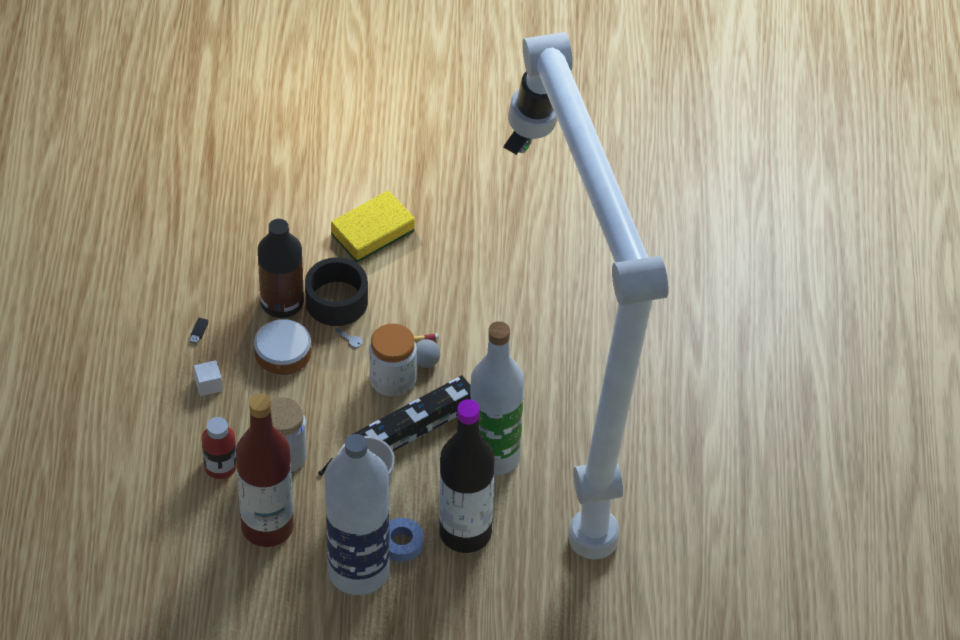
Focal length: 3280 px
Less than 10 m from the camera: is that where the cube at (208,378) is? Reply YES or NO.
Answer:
YES
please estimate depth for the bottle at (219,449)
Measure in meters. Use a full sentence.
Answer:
The z-distance from the camera to the bottle at (219,449) is 4.73 m.
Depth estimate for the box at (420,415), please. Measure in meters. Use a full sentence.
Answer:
In this image, the depth of the box at (420,415) is roughly 4.80 m.
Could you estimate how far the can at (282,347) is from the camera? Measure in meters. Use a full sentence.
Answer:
Along the camera's viewing axis, the can at (282,347) is 4.89 m out.
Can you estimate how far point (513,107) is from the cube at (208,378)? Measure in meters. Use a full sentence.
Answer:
The cube at (208,378) and point (513,107) are 0.63 m apart.
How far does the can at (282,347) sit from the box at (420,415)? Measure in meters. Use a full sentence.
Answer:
The real-world distance between the box at (420,415) and the can at (282,347) is approximately 0.24 m.
